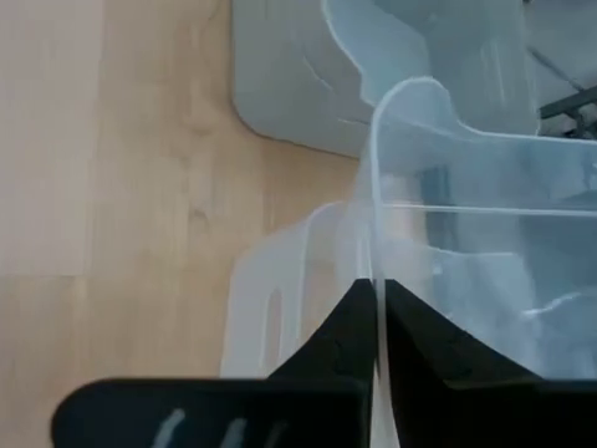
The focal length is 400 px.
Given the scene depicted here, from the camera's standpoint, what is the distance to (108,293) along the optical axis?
0.19m

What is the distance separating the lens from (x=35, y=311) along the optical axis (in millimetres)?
176

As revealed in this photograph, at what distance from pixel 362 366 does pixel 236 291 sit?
0.560ft

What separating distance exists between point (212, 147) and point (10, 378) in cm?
14.1

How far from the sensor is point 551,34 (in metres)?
3.02

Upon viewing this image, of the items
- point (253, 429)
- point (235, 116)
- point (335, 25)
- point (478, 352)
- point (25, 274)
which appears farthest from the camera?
point (335, 25)

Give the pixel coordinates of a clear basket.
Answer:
(520, 243)

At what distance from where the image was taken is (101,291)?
191 millimetres

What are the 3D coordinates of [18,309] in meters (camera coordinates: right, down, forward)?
(-0.114, 0.035, 0.173)

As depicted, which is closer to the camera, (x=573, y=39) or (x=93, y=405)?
(x=93, y=405)

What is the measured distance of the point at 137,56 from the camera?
22.1cm

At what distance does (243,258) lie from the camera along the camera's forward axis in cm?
23.3

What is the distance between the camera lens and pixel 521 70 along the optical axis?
0.28 m

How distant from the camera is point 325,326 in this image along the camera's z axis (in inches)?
2.99

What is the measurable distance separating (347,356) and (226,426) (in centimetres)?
3.1

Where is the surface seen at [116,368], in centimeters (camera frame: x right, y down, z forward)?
(-8.2, 6.5, 18.8)

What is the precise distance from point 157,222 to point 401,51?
245 mm

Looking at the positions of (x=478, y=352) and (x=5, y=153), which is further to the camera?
(x=5, y=153)
